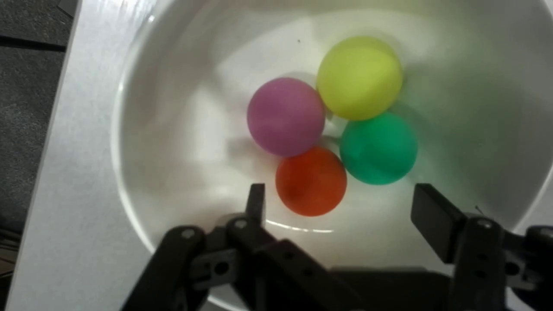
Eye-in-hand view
please estimate depth for the yellow ball @ [360, 78]

About 6.0 inches.

will need to grip the yellow ball @ [360, 78], how wide is it

About 1.6 inches.

Width across the purple ball @ [287, 107], please.

About 1.6 inches.

Tell me if the green ball @ [379, 147] would slide into a 2.4 inches opening without touching the sides.

Yep.

